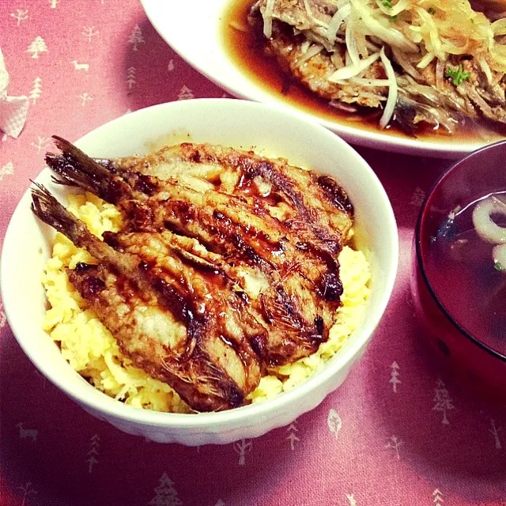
Tell me the distance from the camera to the yellow egg rice. Spell it out.
Eleven inches
What does the yellow egg rice measure lengthwise? Spell it out.
Four inches
how far between the fish tail at 86,173 and the yellow egg rice at 120,369
Spell it out.
Three inches
hey which is further back, the fish tail at 86,173 or the sliced onion at 390,90
The sliced onion
